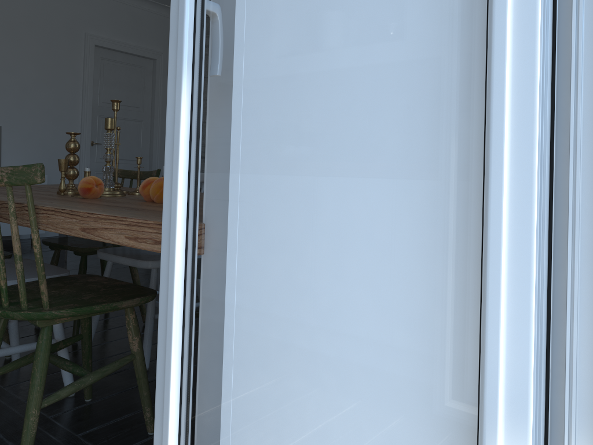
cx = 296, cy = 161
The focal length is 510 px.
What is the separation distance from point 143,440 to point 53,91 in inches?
208

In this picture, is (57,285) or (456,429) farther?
(456,429)

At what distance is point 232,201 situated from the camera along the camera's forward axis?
51.9 feet

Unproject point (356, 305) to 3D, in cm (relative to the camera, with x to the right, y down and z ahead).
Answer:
(189, 453, 1606)

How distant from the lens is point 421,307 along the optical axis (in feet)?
52.6

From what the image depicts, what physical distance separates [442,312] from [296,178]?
6210mm

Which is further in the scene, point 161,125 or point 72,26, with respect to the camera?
point 161,125

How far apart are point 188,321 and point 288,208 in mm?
9129

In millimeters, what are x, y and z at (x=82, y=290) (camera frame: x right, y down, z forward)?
(-656, 395, 1564)

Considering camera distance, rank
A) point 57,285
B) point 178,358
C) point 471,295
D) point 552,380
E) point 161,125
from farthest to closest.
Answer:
point 471,295, point 161,125, point 57,285, point 178,358, point 552,380

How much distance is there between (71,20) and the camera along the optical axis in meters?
6.13

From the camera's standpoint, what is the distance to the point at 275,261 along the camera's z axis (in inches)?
629

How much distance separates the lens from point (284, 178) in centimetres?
1644

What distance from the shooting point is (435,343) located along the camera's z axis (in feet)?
51.3

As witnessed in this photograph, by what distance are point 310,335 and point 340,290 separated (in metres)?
1.67

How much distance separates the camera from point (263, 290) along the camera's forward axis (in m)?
15.6

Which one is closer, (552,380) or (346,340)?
(552,380)

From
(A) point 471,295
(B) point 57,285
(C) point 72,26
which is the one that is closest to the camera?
(B) point 57,285

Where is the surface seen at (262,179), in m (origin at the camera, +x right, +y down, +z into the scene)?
(-1.10, 0.58, 16.22)

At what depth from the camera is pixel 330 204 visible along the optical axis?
16654 millimetres

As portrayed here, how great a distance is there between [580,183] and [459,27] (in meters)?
17.0

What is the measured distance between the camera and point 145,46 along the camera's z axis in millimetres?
6953

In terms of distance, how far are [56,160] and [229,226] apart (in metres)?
9.89
